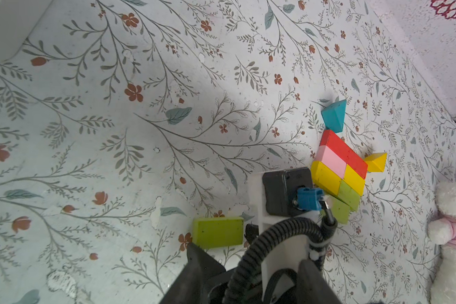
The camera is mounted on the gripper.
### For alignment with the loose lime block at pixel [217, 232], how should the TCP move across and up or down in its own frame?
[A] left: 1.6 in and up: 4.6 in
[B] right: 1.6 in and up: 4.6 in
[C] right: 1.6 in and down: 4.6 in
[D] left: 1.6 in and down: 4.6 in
D

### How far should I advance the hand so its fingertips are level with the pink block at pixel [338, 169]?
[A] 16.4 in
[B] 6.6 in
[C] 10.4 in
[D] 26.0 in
C

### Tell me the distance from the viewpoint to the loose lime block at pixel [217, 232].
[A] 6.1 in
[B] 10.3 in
B

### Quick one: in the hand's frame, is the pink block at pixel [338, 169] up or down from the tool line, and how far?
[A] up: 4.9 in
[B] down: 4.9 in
B

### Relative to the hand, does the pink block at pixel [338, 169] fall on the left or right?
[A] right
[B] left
A

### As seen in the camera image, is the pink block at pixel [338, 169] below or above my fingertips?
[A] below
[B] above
B

